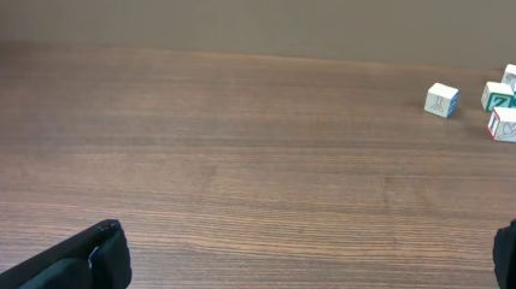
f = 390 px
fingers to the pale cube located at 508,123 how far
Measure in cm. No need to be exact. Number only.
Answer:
41
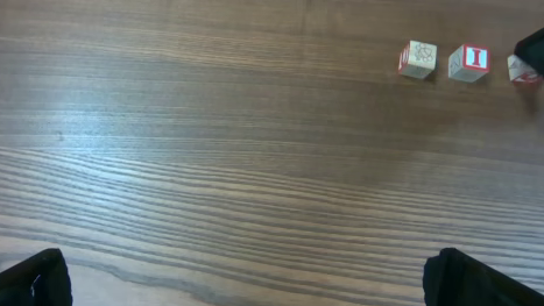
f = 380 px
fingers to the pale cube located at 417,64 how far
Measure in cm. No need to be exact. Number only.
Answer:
38
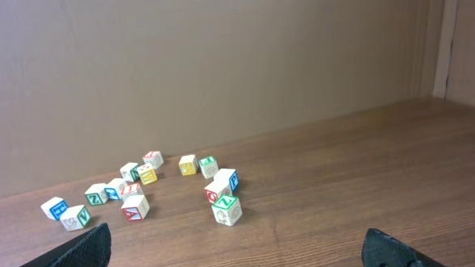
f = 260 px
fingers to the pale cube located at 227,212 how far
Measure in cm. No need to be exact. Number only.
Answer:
28
